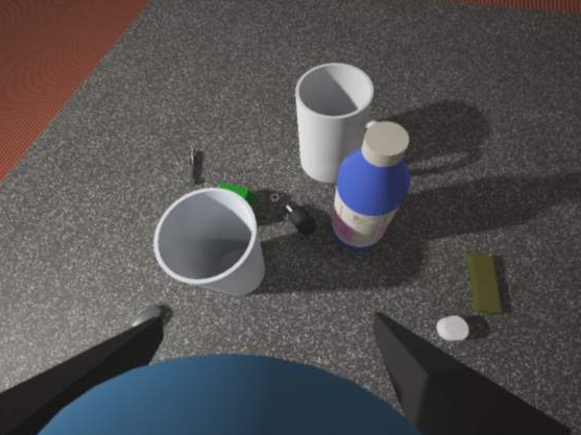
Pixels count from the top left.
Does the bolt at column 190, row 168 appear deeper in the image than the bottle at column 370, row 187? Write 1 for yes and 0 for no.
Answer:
1
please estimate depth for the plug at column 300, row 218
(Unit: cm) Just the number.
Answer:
31.9
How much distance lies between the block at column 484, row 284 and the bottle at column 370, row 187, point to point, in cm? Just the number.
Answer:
17.9
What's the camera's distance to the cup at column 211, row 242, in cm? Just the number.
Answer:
29.5
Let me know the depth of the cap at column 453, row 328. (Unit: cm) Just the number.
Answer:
26.0
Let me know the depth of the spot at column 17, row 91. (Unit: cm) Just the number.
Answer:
157.3
